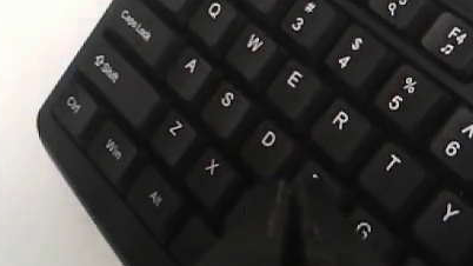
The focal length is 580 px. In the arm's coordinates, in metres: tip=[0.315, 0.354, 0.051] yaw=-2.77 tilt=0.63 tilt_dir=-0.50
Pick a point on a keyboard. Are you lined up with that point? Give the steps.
Keyboard: pixel (288, 35)
Spot straight below the gripper: (355, 227)
Error right in the picture ≈ -0.022 m
Error up in the picture ≈ 0.056 m
Picture right, in the arm's axes = (cos(yaw), sin(yaw)) = (cos(-2.77), sin(-2.77)) = (-0.932, -0.363)
Picture up, in the arm's axes = (-sin(yaw), cos(yaw)) = (0.363, -0.932)
Move = error right × picture right + error up × picture up = -0.022 × (-0.932, -0.363) + 0.056 × (0.363, -0.932) = (0.041, -0.044) m
Goal = tip + move = (0.315, 0.354) + (0.041, -0.044) = (0.356, 0.310) m
Distance to move = √(0.041² + (-0.044)²) = 0.060 m
Lined up (within 0.02 m)? 0.060 ≥ 0.02, so no
